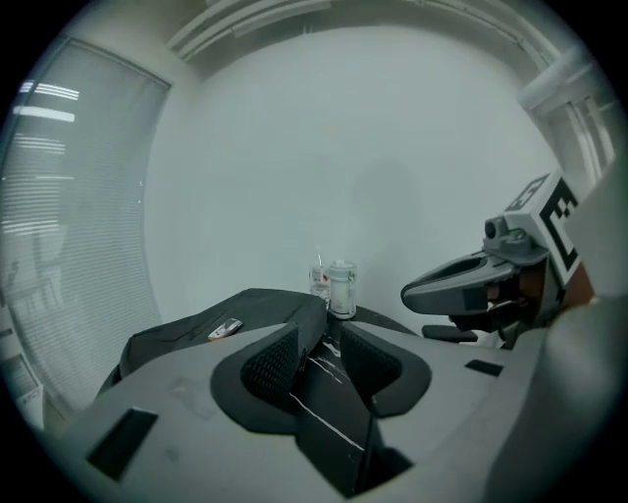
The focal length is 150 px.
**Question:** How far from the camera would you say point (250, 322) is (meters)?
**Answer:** 0.272

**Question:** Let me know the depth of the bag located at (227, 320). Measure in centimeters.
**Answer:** 27.6

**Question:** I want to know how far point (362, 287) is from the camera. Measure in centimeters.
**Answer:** 60.9

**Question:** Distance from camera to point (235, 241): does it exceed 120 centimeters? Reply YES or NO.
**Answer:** NO

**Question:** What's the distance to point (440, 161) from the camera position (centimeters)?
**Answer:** 47.2

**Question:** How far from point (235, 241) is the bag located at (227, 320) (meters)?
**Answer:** 0.560

